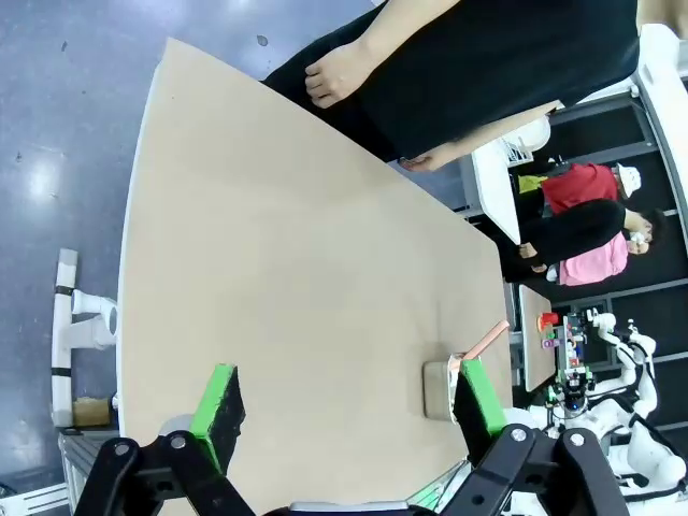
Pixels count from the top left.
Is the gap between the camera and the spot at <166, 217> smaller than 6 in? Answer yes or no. no
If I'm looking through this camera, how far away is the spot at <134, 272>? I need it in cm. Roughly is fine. 30 cm
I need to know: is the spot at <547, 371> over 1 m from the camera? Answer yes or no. yes
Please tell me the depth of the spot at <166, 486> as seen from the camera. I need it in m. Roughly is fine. 0.09 m
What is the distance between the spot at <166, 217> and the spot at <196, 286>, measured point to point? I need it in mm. 71 mm
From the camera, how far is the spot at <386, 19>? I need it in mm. 481 mm
